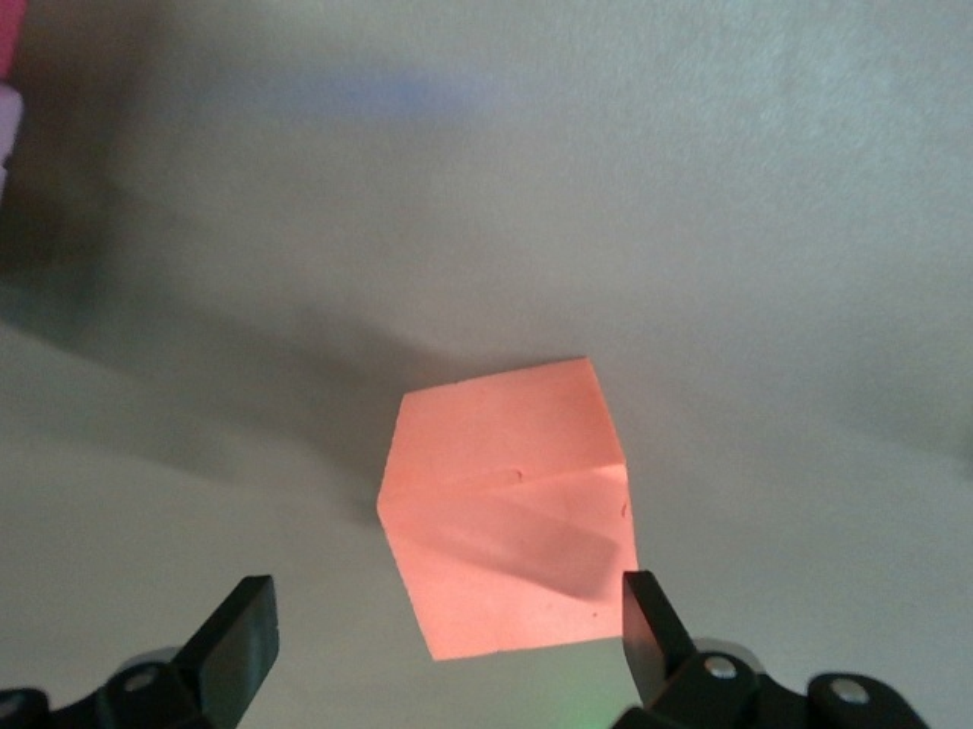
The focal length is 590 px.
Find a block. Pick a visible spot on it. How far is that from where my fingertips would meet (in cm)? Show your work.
Where the fingertips would meet: pixel (451, 580), depth: about 16.4 cm
Block: pixel (505, 512), depth: about 14.2 cm
Ahead = object depth - fingertip depth = 14.2 - 16.4 = -2.2 cm
Right of the fingertips: about 1.4 cm
Down from the fingertips: about -2.5 cm
Distance = sqrt(ahead^2 + right^2 + down^2) = sqrt((-2.2)^2 + 1.4^2 + (-2.5)^2) = 3.6 cm
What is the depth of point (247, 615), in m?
0.131
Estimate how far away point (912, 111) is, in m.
0.157
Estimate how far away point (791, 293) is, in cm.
18.0
